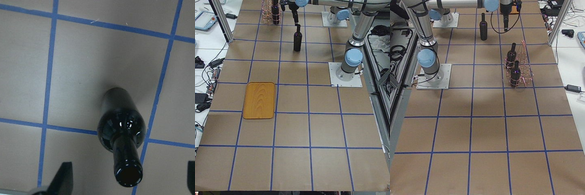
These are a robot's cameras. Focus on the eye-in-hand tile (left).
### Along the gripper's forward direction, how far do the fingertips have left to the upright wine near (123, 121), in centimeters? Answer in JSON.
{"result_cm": 9.8}

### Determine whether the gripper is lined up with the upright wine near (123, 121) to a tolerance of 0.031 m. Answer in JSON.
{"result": true}

